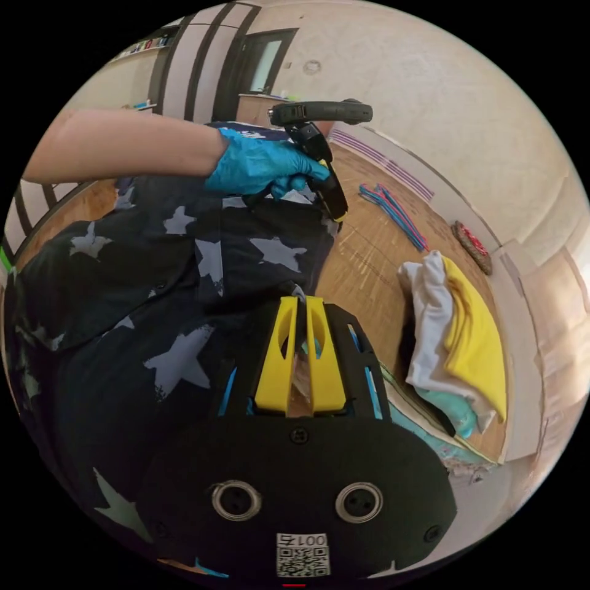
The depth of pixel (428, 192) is 120.9 cm.
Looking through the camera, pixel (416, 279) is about 29.1 cm away.
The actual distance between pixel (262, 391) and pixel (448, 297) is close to 27.2 cm.
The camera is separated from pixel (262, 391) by 6.2 cm.
